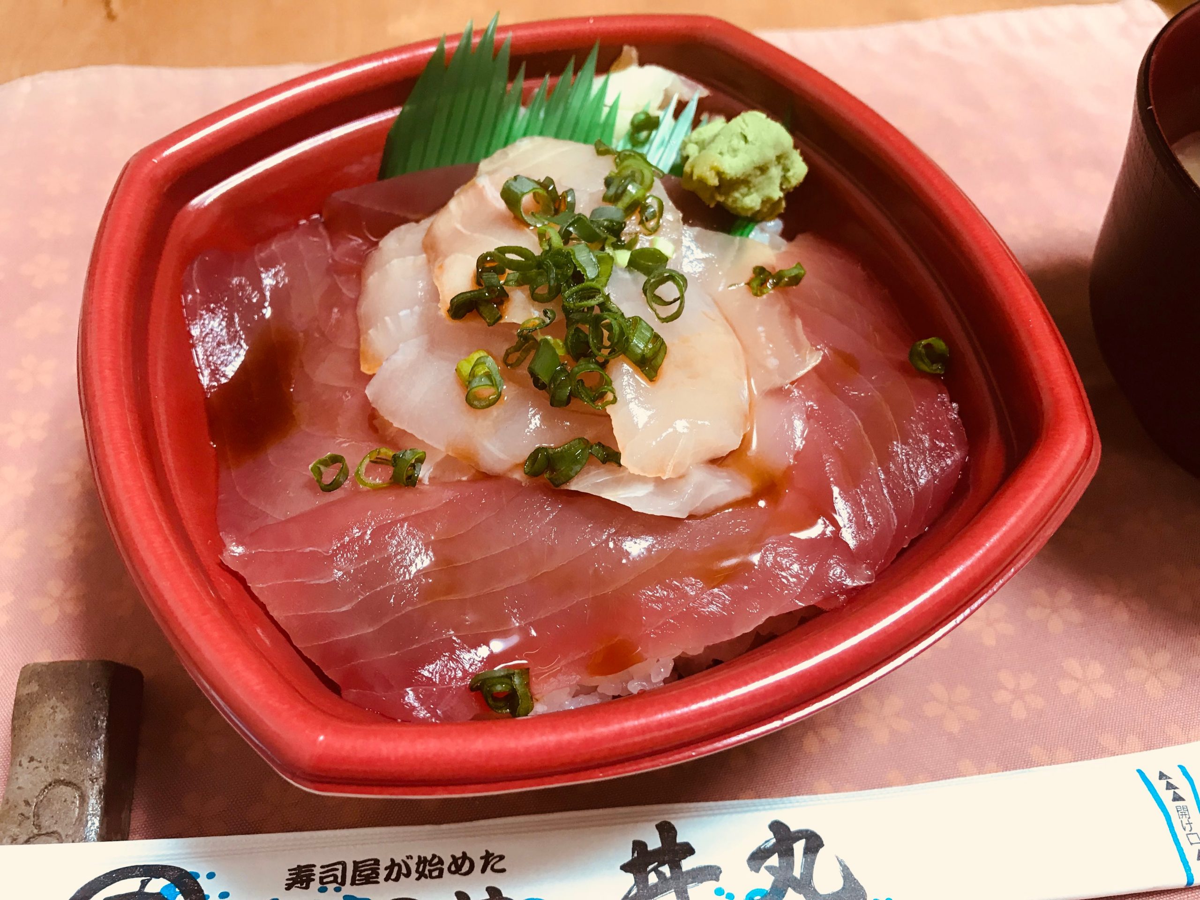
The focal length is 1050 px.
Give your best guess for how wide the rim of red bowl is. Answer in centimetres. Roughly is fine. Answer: 14 cm
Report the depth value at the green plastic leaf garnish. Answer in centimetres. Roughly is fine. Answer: 22 cm
